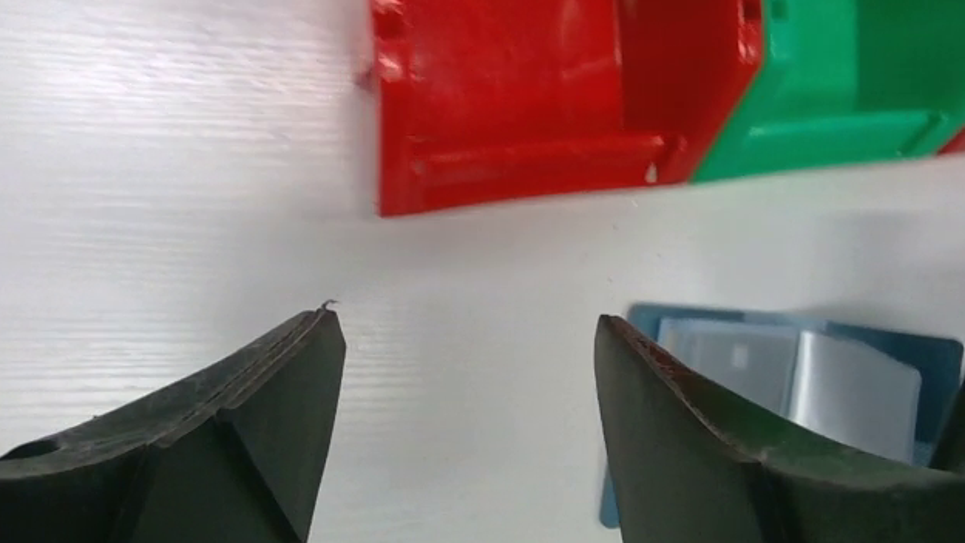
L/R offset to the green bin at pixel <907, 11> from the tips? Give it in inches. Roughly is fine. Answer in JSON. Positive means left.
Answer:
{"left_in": -7}
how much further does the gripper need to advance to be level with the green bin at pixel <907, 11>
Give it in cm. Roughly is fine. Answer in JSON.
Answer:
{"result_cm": 18}
